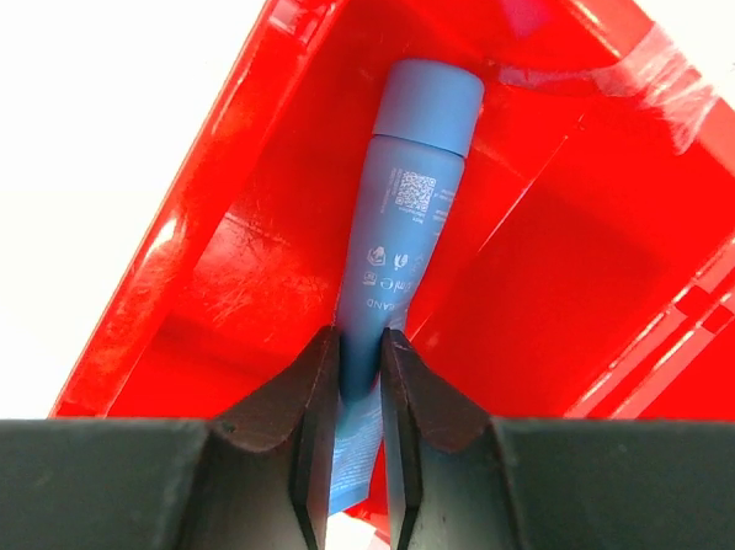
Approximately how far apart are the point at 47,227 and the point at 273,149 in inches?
3.06

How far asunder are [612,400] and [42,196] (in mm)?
179

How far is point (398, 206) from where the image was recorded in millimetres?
131

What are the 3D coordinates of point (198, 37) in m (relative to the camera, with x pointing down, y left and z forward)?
(-0.069, 0.049, 0.139)

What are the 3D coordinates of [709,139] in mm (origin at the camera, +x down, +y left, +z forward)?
(-28, -72, 101)

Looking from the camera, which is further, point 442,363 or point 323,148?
point 442,363

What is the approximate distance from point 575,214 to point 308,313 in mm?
101

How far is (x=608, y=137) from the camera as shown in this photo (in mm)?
150

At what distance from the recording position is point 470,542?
0.131 feet

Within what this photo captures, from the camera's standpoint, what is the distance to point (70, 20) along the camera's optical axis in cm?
13.1

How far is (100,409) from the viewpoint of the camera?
109 millimetres

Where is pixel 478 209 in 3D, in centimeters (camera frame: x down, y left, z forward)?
(-2.4, -4.1, 18.0)

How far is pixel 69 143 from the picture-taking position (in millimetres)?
145

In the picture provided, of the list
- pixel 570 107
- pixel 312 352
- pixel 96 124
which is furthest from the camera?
pixel 570 107

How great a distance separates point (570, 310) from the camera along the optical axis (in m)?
0.141

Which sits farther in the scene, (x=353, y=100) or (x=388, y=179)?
(x=353, y=100)

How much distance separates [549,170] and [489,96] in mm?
37

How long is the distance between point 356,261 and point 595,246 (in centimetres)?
7.1

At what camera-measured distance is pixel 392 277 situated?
13.5cm

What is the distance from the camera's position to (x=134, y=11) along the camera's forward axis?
0.436 ft

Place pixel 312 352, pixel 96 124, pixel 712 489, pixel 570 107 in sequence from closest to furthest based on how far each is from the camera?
pixel 712 489
pixel 312 352
pixel 96 124
pixel 570 107

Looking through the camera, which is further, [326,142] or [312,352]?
[326,142]

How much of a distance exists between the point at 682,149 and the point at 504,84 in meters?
0.064
